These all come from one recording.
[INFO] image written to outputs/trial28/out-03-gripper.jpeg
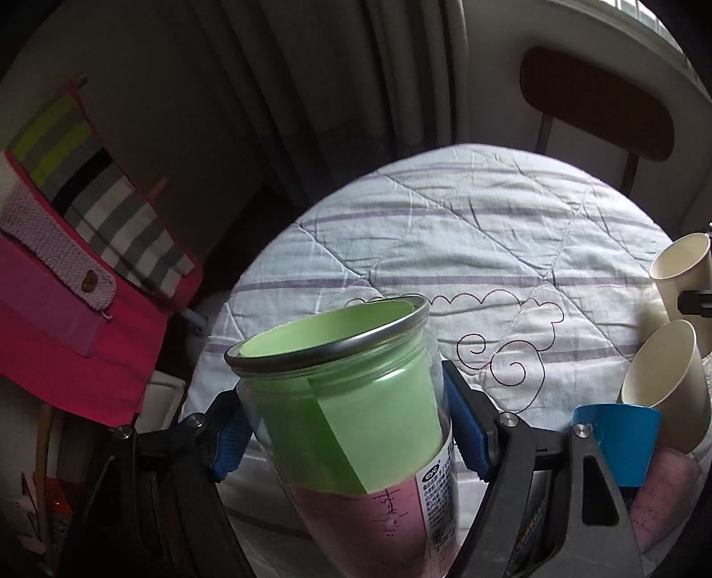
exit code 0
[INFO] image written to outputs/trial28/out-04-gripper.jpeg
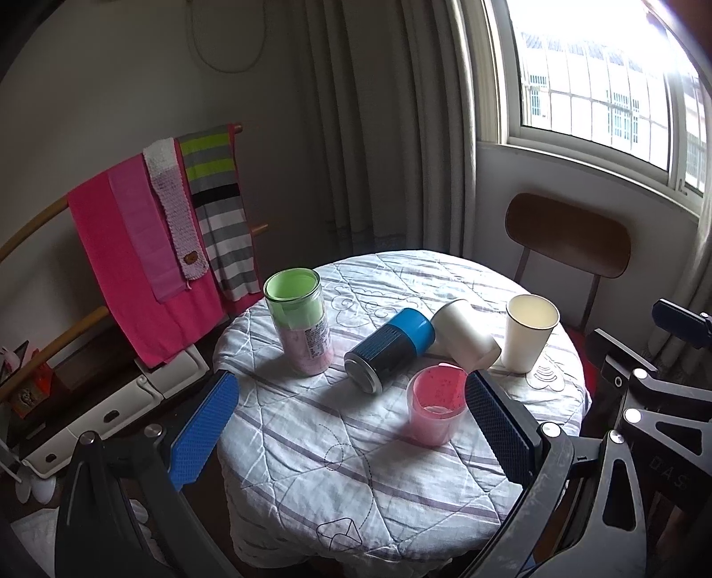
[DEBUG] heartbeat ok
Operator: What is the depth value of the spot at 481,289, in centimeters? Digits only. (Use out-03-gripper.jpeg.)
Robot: 18
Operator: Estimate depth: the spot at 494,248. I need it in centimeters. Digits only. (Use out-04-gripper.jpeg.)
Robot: 91
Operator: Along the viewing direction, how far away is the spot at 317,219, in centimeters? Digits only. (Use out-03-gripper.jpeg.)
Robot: 25
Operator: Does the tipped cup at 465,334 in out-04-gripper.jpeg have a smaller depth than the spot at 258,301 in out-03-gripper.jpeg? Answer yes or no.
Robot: no
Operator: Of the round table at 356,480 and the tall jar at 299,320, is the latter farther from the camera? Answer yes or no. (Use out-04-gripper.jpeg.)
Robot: yes
